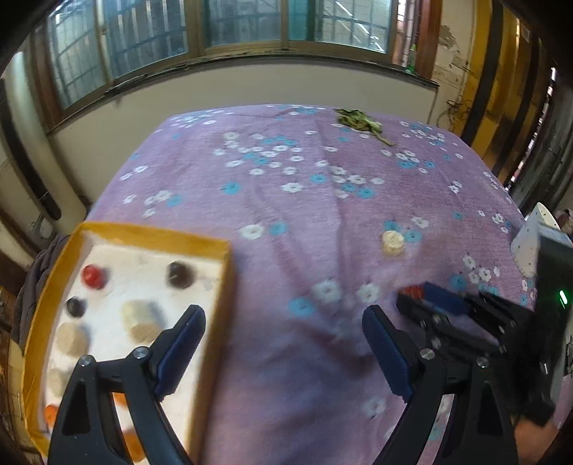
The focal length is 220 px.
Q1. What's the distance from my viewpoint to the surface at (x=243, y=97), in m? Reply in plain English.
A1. About 0.953 m.

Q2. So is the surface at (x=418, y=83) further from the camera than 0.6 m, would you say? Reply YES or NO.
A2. YES.

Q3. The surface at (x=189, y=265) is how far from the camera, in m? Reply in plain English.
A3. I'd say 0.217 m.

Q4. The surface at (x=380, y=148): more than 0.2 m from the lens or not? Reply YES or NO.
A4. YES.

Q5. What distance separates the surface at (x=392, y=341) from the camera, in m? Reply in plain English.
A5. It's roughly 0.078 m from the lens.

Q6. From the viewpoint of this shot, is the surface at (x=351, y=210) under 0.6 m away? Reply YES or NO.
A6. YES.

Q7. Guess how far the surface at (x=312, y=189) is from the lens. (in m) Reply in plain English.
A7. Somewhere near 0.289 m.

